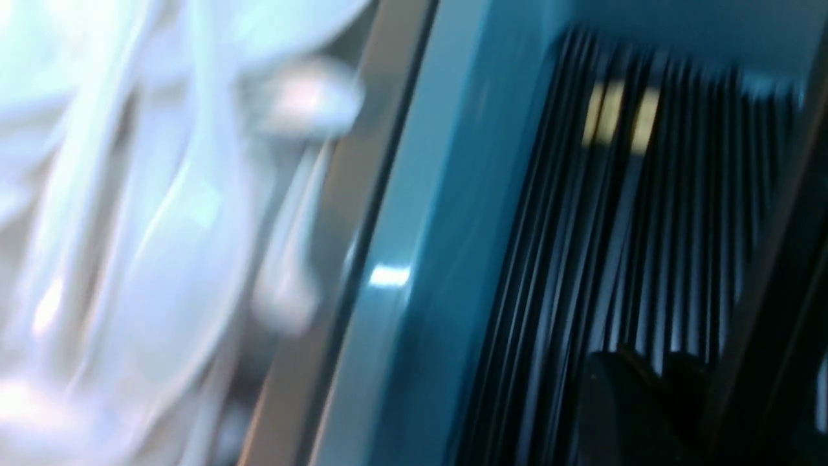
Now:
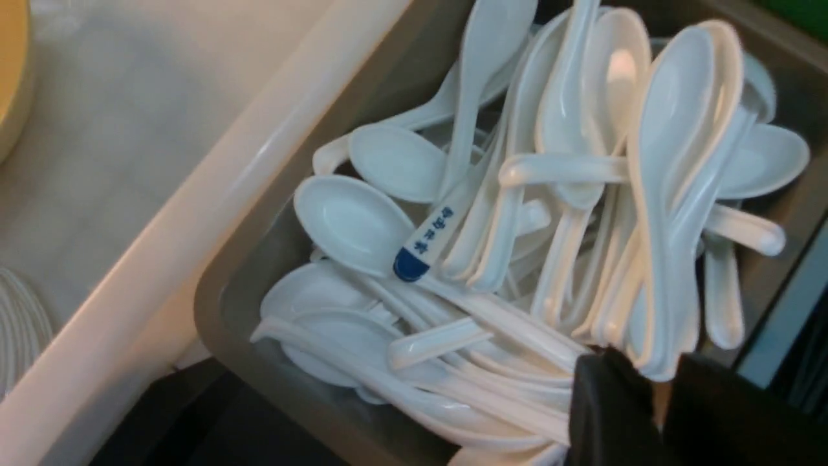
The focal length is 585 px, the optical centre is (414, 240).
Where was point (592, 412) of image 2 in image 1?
on the gripper
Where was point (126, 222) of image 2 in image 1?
out of view
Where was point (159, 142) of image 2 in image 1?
out of view
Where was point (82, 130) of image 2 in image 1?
out of view
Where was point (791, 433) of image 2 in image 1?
on the gripper
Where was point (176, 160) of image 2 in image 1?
out of view
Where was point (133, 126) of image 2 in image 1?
out of view
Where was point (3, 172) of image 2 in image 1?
out of view
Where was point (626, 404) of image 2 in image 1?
on the gripper
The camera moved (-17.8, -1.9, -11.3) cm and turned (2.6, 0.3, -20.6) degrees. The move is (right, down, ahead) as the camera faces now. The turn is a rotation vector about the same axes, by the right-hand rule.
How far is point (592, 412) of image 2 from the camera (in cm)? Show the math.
Match in image 1: it moves with the camera, so can't triangulate
Depth by eye ≈ 9.9 cm
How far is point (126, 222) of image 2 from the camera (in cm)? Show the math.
Match in image 1: out of view, so can't triangulate
Depth by eye ≈ 28.1 cm
